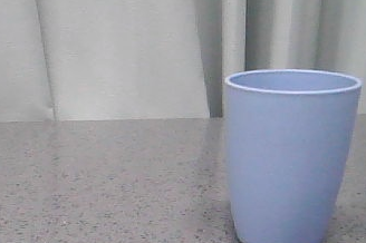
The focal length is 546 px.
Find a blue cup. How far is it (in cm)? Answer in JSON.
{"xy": [292, 160], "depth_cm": 30.6}
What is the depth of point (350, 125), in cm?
30.7
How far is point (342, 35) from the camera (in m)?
0.68
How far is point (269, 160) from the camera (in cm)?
31.0
